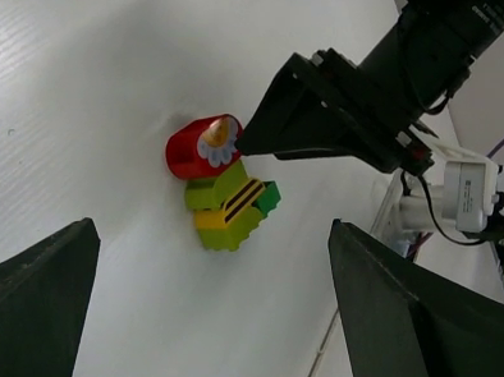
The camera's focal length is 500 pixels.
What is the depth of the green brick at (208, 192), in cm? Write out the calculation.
True size ≈ 5.5 cm
Edges: (186, 202), (247, 176)
Size in the image = √((247 − 186)² + (202 − 176)²) = 66 px
Distance = focal length × true size ÷ size in the image = 500 × 5.5 ÷ 66 = 41.7 cm
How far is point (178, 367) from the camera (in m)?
0.380
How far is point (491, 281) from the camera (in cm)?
108.8
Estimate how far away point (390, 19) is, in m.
0.771
